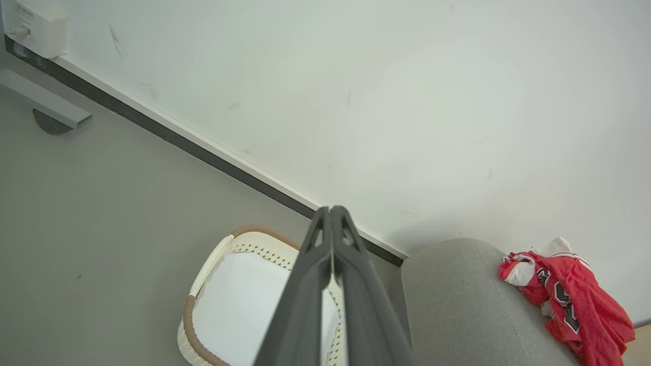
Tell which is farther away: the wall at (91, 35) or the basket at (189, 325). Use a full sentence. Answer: Between the wall at (91, 35) and the basket at (189, 325), the object deeper in the scene is the wall.
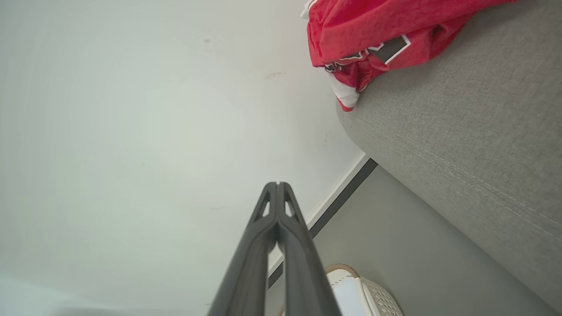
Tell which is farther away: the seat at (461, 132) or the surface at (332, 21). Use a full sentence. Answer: Between the seat at (461, 132) and the surface at (332, 21), the object deeper in the scene is the surface at (332, 21).
